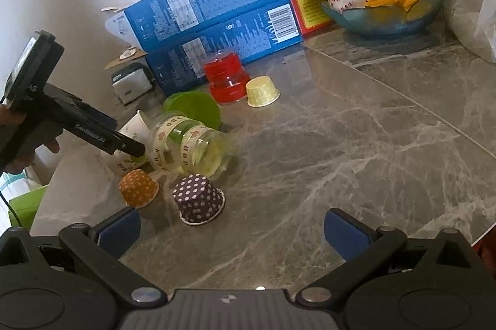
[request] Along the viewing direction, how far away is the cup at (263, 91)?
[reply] 41.2cm
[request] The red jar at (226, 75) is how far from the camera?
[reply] 44.2cm
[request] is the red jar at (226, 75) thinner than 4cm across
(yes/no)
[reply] no
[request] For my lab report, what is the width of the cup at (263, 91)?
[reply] 4.3cm
